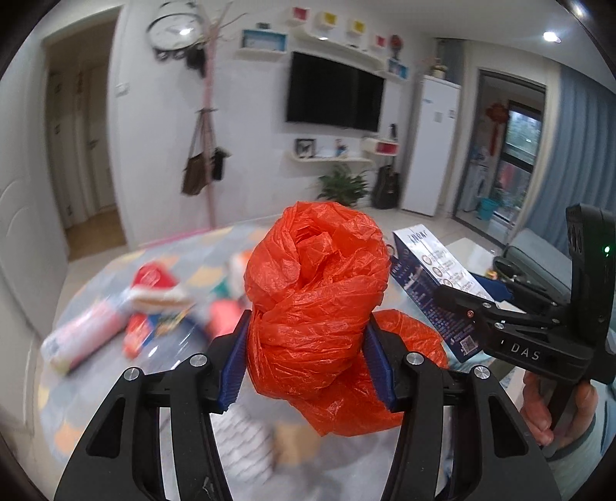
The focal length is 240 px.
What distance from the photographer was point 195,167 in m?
1.258

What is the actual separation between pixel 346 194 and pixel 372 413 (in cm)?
207.8

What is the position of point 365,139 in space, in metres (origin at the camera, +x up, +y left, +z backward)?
(1.192, -0.585, -2.196)

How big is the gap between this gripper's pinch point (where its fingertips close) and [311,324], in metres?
0.037

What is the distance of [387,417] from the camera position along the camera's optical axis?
9.8 centimetres

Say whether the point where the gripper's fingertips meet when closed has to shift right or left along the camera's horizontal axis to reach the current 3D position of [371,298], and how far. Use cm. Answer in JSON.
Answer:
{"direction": "right", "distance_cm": 2.8}

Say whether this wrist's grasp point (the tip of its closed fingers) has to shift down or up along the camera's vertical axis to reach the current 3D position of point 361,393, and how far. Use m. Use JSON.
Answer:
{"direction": "down", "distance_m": 0.035}

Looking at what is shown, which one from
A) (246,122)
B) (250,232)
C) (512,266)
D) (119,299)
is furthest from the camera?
(246,122)

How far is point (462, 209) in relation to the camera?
3.136 metres

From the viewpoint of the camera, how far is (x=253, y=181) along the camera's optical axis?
1.837 m

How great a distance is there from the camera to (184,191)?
4.236 feet

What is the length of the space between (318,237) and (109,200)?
338.1 cm

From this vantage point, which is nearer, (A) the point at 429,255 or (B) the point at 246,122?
(A) the point at 429,255

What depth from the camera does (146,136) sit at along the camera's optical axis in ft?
3.897

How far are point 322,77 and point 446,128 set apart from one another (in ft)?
5.018

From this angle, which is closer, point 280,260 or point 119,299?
point 280,260

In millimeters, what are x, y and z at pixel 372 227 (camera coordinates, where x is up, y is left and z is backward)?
(13, -31, -113)

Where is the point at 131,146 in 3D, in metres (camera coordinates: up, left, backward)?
(0.745, 1.211, -1.162)

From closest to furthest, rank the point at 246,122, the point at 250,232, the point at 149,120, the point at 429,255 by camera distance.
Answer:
the point at 429,255 < the point at 250,232 < the point at 149,120 < the point at 246,122

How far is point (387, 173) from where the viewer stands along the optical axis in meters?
2.526

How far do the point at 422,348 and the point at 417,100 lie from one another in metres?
3.015

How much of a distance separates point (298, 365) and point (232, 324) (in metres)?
0.182

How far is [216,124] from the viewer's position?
1.435 metres

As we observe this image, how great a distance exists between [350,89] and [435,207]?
1734 millimetres

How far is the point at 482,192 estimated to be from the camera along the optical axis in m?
3.263

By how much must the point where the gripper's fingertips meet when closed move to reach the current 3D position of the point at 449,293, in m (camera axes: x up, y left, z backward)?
(0.005, -0.108, -0.027)

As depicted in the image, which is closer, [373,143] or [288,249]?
[288,249]
